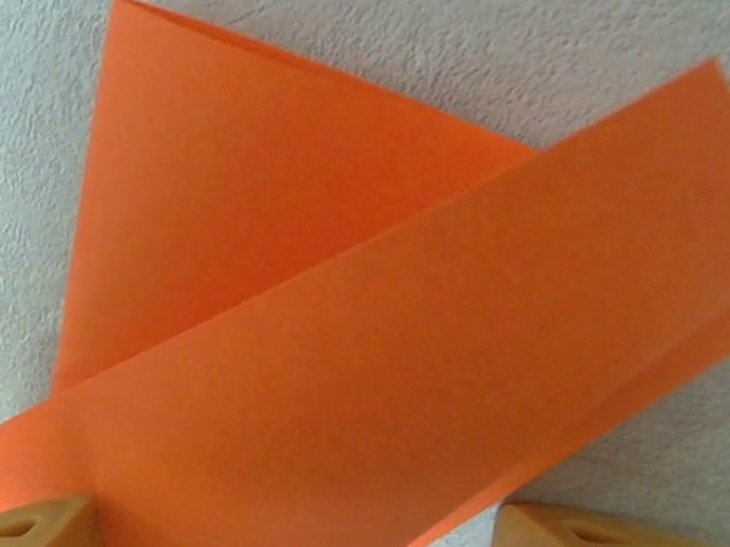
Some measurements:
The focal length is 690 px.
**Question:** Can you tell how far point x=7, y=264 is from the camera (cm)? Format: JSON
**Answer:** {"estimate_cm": 9.6}

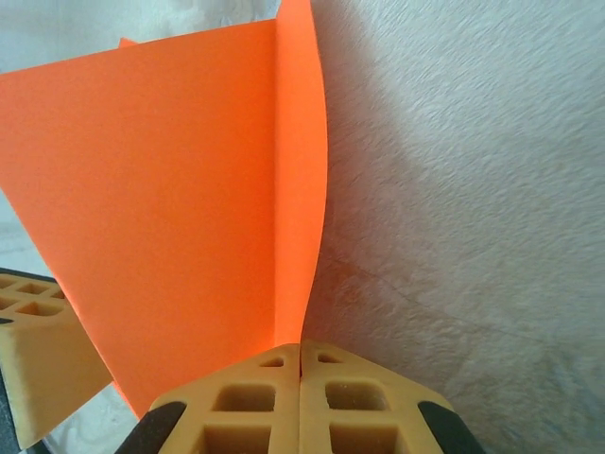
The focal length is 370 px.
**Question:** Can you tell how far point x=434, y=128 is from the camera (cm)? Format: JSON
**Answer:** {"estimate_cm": 7.8}

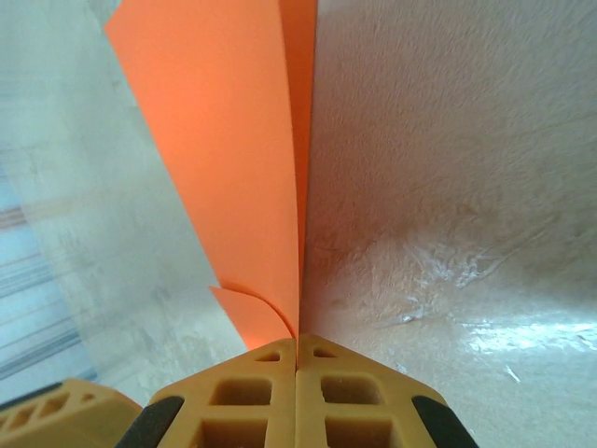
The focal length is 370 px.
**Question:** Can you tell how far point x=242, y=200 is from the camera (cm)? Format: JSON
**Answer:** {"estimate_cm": 15.9}

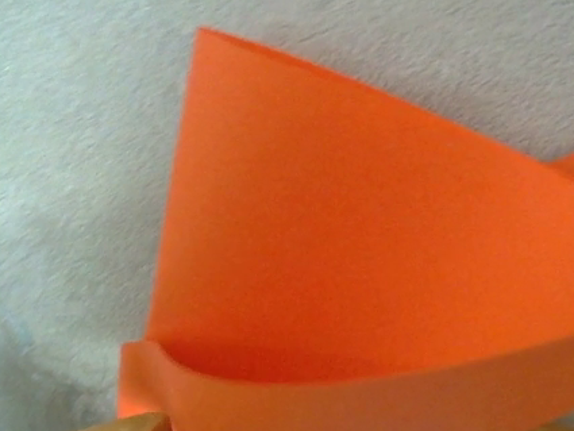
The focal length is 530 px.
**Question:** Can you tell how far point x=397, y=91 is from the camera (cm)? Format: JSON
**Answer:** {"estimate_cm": 7.4}

